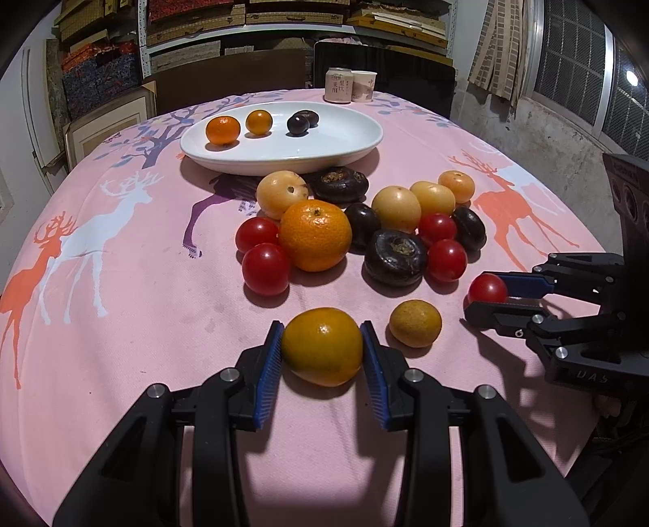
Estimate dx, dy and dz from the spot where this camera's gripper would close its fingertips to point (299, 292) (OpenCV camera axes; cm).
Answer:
(-1.3, -1.9, 2.3)

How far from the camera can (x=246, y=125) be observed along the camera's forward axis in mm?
294

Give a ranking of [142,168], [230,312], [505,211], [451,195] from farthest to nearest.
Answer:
1. [142,168]
2. [505,211]
3. [451,195]
4. [230,312]

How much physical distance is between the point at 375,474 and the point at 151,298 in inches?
6.66

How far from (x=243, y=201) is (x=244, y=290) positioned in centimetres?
10.1

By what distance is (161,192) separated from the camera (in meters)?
0.226

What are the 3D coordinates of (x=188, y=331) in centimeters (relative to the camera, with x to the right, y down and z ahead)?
(-7.8, 3.8, 12.9)

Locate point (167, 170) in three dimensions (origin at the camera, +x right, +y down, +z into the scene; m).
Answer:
(-0.196, -0.124, 0.259)

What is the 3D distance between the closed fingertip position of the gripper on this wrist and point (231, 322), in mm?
52

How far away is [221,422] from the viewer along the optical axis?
0.055m

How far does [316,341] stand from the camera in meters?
0.098

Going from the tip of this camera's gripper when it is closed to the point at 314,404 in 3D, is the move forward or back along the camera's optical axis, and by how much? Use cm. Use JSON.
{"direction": "back", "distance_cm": 2.2}

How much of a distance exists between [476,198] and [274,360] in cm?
27.9

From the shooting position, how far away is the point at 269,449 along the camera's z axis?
0.300ft

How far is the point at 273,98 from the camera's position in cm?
50.3

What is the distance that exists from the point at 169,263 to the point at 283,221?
9.4 centimetres

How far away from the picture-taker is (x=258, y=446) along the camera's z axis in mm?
92

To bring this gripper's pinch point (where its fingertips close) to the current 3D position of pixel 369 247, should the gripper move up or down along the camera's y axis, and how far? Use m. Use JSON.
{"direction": "up", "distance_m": 0.047}

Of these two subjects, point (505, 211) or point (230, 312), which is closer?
point (230, 312)

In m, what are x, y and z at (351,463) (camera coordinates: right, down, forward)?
(0.015, 0.091, 0.089)

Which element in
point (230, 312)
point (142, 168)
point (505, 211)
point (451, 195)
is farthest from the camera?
point (142, 168)

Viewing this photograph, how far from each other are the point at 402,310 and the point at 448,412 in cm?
6.7

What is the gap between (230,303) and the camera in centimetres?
14.5

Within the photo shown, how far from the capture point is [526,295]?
13.2 cm

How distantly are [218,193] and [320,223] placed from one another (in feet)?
0.444

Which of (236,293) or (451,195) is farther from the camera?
(451,195)
